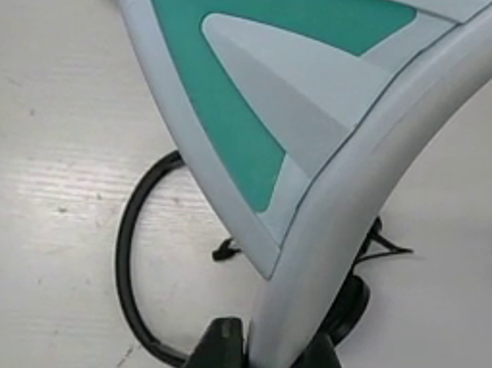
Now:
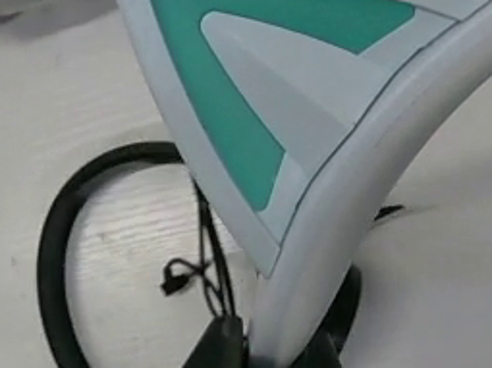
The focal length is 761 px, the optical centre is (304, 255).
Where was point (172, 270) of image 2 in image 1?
[222, 243]
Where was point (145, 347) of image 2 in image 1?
[181, 293]
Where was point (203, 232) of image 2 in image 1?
hidden
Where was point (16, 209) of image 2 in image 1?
[115, 157]
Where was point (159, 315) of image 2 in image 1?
[200, 272]
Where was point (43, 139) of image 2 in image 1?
[154, 113]
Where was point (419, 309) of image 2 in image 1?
[392, 328]
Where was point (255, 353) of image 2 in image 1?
on the gripper
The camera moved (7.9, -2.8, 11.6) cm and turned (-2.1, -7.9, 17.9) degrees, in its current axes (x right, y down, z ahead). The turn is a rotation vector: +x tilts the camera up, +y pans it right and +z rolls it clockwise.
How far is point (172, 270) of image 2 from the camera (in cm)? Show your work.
Match in image 1: (222, 243)
Lens distortion: small
Without the rotation = (222, 243) rotated by (2.1, 7.9, -17.9) degrees = (322, 225)
Disparity in x = 322 - 172 = 150 px
Pixels from centre = 322 - 304 = 18 px
Depth = (focal length * move right - pixels from centre * move ahead) / disparity = (761 * 7.9 - 18 * 11.6) / 150 = (6011.9 - 208.8) / 150 = 5803.1 / 150 = 38.7 cm
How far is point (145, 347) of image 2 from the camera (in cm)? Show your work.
Match in image 1: (181, 293)
Lens distortion: small
Without the rotation = (181, 293) rotated by (2.1, 7.9, -17.9) degrees = (298, 285)
Disparity in x = 298 - 145 = 153 px
Pixels from centre = 298 - 304 = -6 px
Depth = (focal length * move right - pixels from centre * move ahead) / disparity = (761 * 7.9 - (-6) * 11.6) / 153 = (6011.9 - (-69.6)) / 153 = 6081.5 / 153 = 39.7 cm
